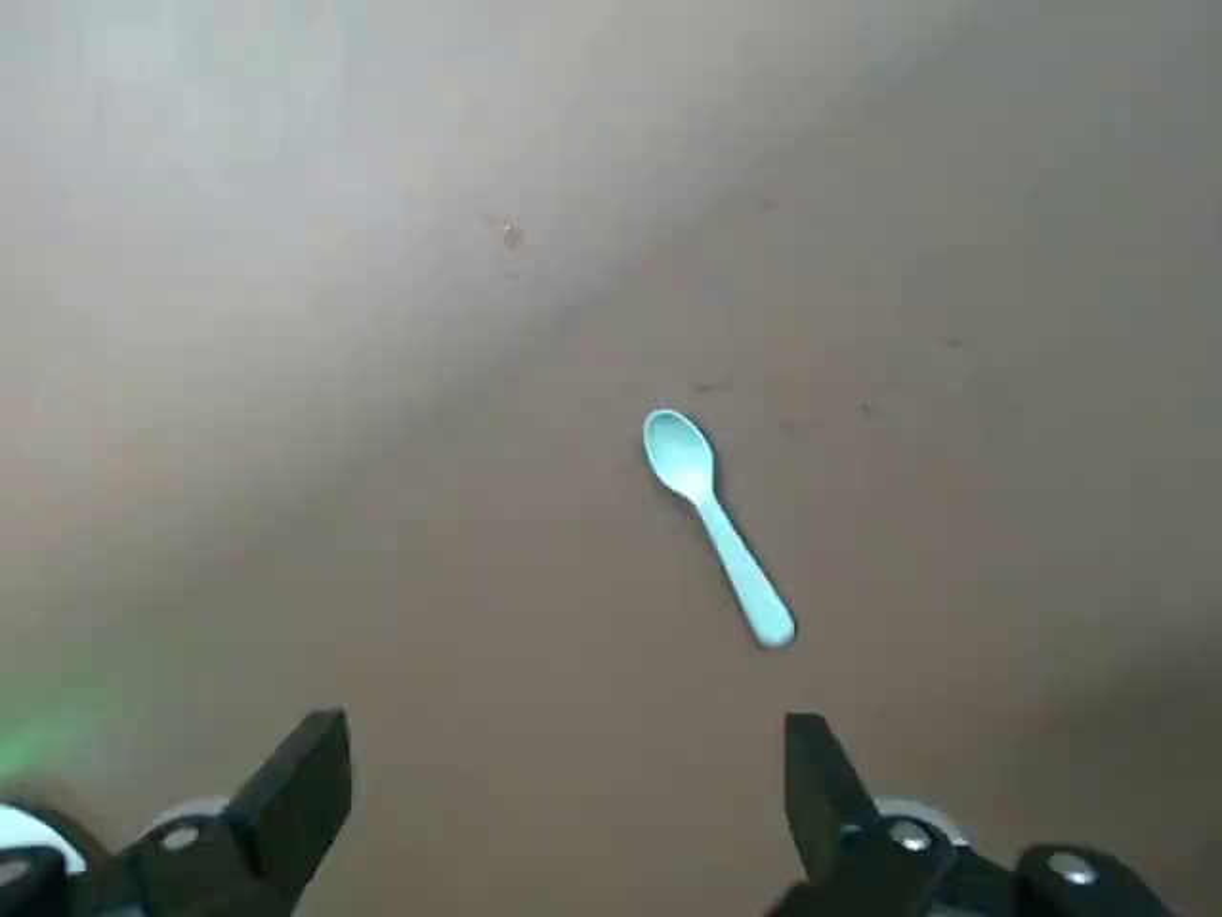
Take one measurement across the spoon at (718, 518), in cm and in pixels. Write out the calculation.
Physical span ≈ 15.8 cm
Endpoints: (653, 412), (792, 638)
Span in pixels = √((792 − 653)² + (638 − 412)²) = 265 px
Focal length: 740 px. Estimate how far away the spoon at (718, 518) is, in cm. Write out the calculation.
Distance = focal length × physical span / span in pixels = 740 × 15.8 / 265 = 44.1 cm
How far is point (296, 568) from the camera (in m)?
0.46
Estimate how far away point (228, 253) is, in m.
0.42
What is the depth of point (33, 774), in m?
0.52
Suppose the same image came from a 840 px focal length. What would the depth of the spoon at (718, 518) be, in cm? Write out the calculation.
Distance = focal length × physical span / span in pixels = 840 × 15.8 / 265 = 50.1 cm
